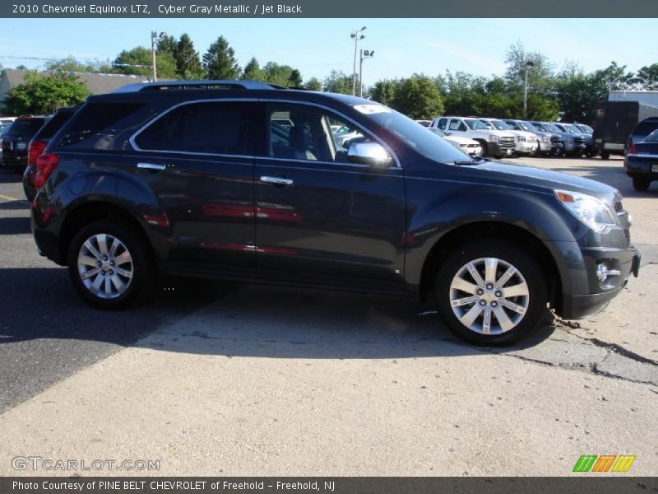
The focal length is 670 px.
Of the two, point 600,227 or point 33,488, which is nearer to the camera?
point 33,488

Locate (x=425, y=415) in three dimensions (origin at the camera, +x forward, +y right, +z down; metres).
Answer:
(3.88, 0.56, 0.97)

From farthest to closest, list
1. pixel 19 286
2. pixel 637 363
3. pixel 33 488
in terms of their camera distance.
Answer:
pixel 19 286, pixel 637 363, pixel 33 488

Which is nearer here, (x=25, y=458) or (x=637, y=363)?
(x=25, y=458)

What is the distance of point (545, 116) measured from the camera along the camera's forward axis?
52.0 metres

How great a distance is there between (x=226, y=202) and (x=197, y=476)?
2.67 meters

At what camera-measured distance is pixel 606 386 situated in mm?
4316

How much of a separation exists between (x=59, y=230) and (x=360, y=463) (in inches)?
154

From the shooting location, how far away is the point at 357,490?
3115mm

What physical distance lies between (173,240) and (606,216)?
344 centimetres

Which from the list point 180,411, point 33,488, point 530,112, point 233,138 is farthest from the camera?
point 530,112

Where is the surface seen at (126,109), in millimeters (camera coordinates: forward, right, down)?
(5930, -1789, -1216)

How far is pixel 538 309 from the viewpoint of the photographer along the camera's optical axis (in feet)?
15.9

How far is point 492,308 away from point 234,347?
6.33 ft

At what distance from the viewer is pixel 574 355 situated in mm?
4848

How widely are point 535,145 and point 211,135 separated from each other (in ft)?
93.5

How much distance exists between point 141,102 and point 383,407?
3.53m

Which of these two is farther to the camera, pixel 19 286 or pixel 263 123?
pixel 19 286

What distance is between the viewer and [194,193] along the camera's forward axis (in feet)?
18.1

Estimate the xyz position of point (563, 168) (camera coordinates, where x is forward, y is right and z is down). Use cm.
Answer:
(2430, 846, -284)

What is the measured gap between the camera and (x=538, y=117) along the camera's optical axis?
170 ft

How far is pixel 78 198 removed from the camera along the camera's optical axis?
5871mm

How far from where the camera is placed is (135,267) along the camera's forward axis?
18.9 ft
